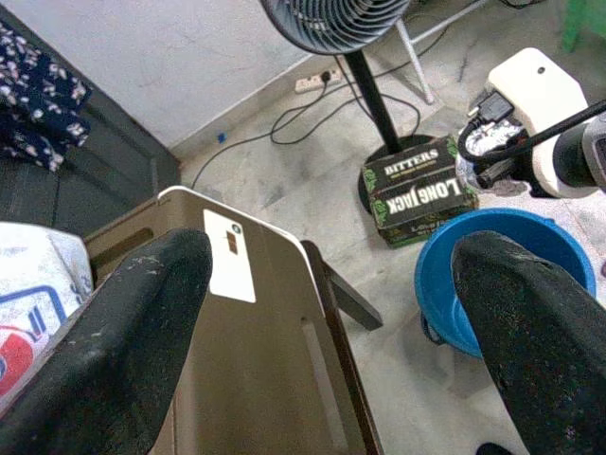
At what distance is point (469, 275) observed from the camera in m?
0.095

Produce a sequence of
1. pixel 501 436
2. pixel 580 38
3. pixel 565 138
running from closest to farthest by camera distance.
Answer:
pixel 565 138 < pixel 501 436 < pixel 580 38

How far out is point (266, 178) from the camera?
1.309 m

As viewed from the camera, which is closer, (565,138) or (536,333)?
(536,333)

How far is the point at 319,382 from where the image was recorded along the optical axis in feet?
1.239

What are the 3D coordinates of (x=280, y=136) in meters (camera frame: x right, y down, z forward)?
(-0.095, -0.325, 1.362)

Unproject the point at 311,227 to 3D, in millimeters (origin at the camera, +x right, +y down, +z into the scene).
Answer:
(10, -2, 1145)

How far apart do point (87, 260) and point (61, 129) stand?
1.959ft

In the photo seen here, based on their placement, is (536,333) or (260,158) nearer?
(536,333)

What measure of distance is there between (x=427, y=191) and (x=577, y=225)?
344 millimetres

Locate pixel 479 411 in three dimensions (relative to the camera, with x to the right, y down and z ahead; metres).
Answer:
(0.352, 0.374, 0.786)

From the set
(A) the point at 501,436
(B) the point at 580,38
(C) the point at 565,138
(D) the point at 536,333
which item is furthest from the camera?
(B) the point at 580,38

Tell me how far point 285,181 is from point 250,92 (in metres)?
0.402

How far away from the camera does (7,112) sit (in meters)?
0.767

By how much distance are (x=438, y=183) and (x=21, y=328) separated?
2.684 ft

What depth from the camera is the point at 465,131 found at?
0.965 ft

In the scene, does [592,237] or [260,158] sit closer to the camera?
[592,237]

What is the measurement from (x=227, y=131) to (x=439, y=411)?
1.171 metres

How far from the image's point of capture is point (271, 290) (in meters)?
0.397

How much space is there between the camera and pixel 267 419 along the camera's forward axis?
0.993ft

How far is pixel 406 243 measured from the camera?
3.255 feet

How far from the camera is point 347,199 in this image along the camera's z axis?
113.2 centimetres

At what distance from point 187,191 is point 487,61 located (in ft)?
3.667
